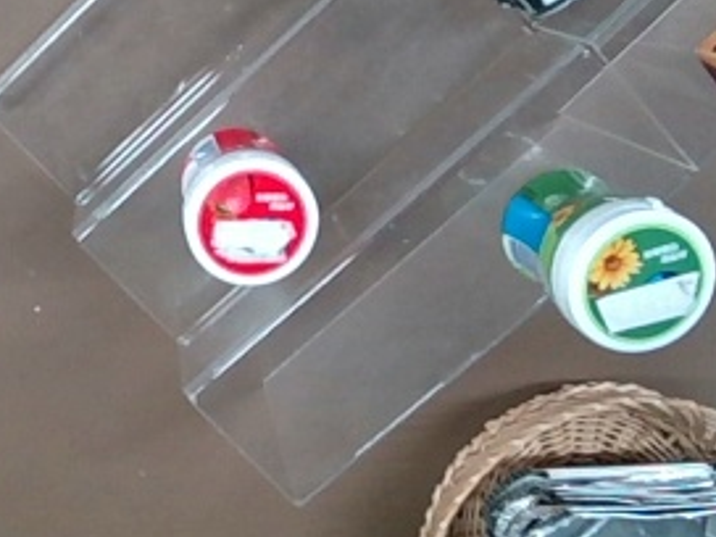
Question: How far is point column 96, row 367 from where the picture was taken?
Answer: It's 58.9 cm away.

Question: Is point column 72, row 522 farther from the camera than point column 533, row 232? Reply YES or NO.
Answer: YES.

Question: Tell me the distance from the viewpoint to point column 222, row 430.
Answer: Looks like 60.6 cm.

